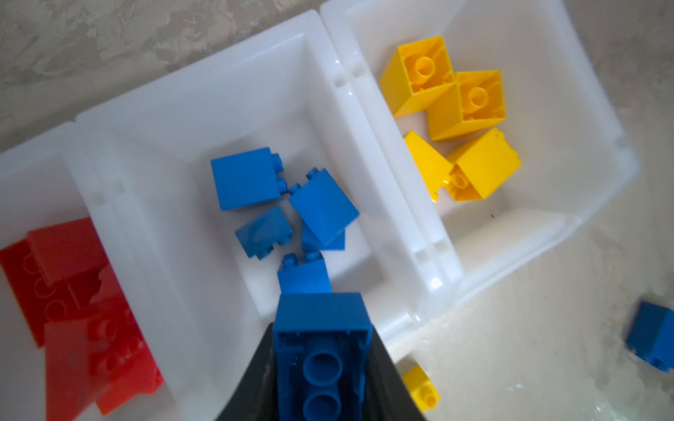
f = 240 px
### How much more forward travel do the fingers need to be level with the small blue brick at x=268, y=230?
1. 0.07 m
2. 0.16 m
1. 0.07 m

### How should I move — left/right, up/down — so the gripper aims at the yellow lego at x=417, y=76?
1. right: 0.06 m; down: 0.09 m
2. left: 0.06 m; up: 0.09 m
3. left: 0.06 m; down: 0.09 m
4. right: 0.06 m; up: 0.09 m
4. right: 0.06 m; up: 0.09 m

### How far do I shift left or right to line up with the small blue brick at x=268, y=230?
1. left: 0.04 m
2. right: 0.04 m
1. left: 0.04 m

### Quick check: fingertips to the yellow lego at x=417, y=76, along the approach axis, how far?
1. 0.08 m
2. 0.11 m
2. 0.11 m

